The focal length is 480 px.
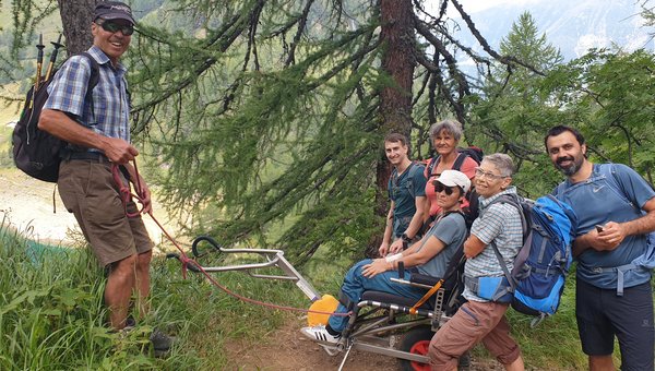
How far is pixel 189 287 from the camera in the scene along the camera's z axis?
4.02 m

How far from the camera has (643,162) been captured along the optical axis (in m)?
4.55

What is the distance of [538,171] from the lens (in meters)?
5.45

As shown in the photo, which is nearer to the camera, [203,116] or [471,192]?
[471,192]

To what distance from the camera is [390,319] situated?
3.67 m

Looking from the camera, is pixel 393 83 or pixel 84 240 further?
pixel 393 83

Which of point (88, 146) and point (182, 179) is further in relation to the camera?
point (182, 179)

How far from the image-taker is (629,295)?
308 cm

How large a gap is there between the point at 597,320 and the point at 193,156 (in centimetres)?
468

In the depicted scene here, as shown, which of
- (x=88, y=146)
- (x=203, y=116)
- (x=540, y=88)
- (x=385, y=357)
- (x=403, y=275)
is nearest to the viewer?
(x=88, y=146)

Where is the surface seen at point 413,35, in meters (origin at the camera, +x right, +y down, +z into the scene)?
(1.16, -2.03, 6.48)

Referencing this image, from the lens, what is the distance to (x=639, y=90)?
15.1ft

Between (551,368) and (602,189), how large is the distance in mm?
2089

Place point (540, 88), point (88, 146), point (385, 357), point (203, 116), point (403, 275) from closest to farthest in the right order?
point (88, 146) < point (403, 275) < point (385, 357) < point (540, 88) < point (203, 116)

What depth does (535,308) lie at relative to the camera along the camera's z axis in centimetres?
303

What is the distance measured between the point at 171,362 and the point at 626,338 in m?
2.93

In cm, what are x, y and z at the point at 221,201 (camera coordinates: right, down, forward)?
(-135, 20, 607)

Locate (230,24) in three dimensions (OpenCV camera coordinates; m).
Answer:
(-1.37, -2.29, 6.82)

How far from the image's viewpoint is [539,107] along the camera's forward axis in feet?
17.4

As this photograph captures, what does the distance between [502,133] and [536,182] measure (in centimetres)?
91

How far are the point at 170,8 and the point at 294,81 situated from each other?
284 cm

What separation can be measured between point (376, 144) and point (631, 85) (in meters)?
2.75

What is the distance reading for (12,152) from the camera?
9.32 ft
